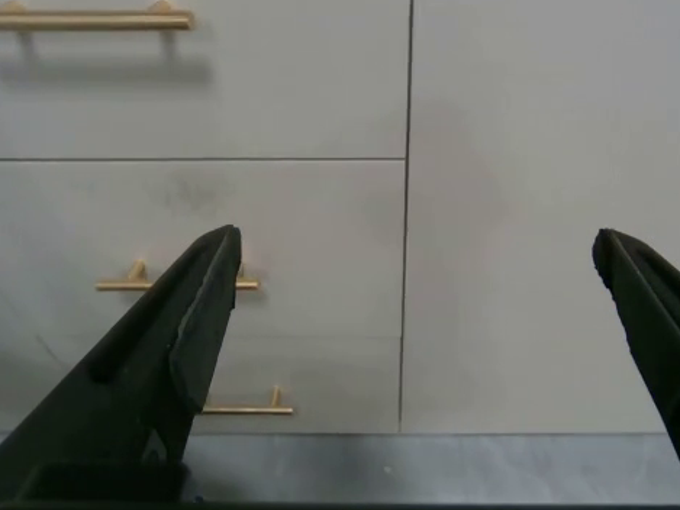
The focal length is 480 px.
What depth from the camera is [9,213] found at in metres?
0.409

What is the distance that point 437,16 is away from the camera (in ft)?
0.881

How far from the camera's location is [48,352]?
0.555m

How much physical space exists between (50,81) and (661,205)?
449 millimetres

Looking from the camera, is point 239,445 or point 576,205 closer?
point 576,205

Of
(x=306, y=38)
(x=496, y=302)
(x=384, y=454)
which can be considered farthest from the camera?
(x=384, y=454)

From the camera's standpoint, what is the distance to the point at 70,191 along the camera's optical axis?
0.388m

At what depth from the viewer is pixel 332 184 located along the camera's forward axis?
0.361 m

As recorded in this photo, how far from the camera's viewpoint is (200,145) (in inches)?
13.71

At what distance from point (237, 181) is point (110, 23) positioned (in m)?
0.129

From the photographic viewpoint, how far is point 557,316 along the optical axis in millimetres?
450

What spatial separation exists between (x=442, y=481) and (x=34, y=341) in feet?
1.809

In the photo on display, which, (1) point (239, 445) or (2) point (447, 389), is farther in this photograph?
(1) point (239, 445)

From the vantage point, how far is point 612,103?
0.961ft

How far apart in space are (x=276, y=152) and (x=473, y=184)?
148mm

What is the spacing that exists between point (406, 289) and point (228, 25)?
0.851 feet

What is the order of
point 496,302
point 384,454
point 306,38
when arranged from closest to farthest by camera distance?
point 306,38 → point 496,302 → point 384,454

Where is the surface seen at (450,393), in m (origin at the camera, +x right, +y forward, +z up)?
(0.133, 0.555, -0.167)

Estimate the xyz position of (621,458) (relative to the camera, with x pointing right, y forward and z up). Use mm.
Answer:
(423, 666, -308)

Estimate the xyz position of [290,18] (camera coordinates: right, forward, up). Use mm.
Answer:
(-28, 279, 139)

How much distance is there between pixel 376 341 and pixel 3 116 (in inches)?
14.20

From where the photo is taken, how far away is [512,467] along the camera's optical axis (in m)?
0.676
